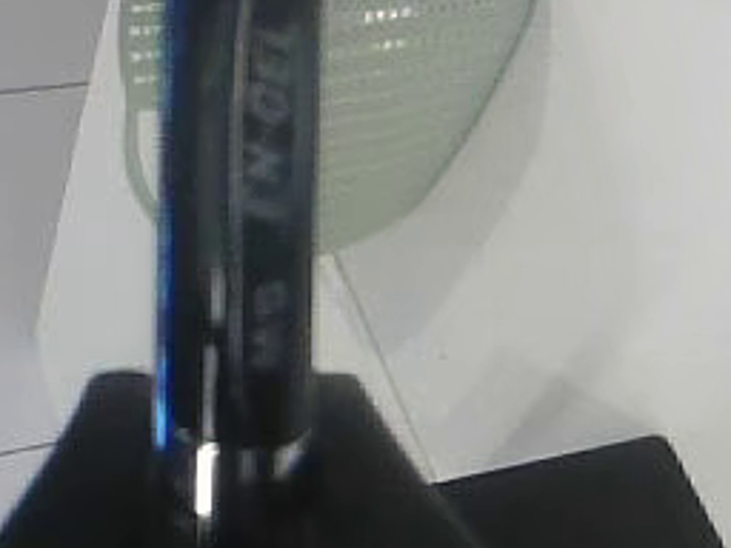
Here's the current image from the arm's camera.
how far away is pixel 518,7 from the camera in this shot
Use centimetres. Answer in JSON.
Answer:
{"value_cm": 48}
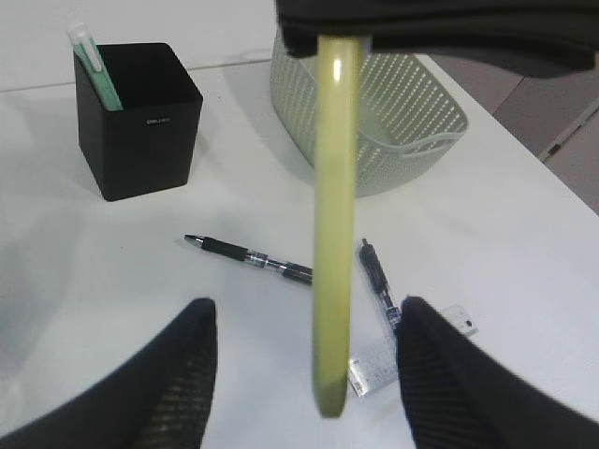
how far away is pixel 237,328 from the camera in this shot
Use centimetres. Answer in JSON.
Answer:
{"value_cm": 35}
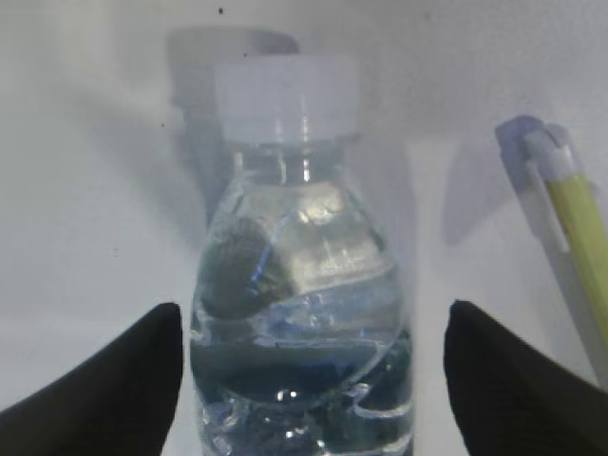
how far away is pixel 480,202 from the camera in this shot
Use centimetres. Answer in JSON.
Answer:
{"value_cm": 14}
